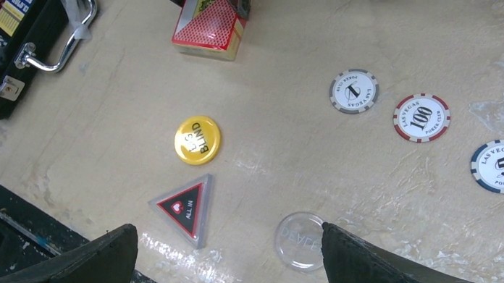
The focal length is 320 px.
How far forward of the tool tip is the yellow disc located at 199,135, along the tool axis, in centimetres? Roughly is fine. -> 16 cm.
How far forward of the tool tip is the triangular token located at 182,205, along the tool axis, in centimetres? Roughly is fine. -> 11 cm.
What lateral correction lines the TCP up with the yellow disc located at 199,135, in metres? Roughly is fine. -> 0.03 m to the left.
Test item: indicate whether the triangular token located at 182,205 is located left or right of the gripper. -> Left.
